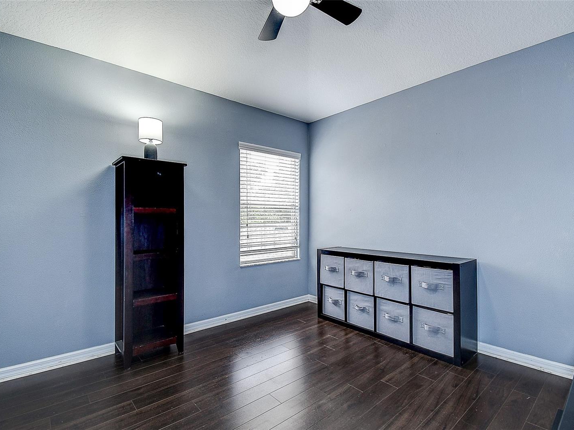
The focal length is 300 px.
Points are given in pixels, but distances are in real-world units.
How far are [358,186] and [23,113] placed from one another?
10.6ft

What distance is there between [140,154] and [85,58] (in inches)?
34.4

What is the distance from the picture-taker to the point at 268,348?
2.71 metres

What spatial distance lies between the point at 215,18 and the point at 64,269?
2.26 metres

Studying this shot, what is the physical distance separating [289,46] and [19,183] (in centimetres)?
235

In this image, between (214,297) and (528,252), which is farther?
(214,297)

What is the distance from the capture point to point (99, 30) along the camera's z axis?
2.21m

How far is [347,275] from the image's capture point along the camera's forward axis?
322 cm

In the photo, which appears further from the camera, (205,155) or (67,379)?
(205,155)

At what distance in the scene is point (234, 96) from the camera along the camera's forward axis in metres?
3.36

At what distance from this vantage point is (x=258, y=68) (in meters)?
2.76

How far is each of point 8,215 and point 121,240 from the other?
2.53 feet

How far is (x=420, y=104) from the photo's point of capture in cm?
310

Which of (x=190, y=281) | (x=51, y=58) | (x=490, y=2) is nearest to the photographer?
(x=490, y=2)

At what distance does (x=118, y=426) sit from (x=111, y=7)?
2596 millimetres

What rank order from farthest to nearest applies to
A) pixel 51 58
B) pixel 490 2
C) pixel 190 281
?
pixel 190 281 > pixel 51 58 > pixel 490 2

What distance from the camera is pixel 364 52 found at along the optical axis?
98.5 inches

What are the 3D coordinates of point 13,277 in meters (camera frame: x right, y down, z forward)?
(-2.05, 0.47, 2.25)

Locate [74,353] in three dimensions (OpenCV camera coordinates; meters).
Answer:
(-1.74, 1.14, 2.46)

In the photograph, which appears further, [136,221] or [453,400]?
[136,221]

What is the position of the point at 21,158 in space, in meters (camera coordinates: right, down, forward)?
(-2.03, -0.44, 2.30)

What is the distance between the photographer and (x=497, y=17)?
6.82 ft

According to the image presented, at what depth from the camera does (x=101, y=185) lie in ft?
8.64
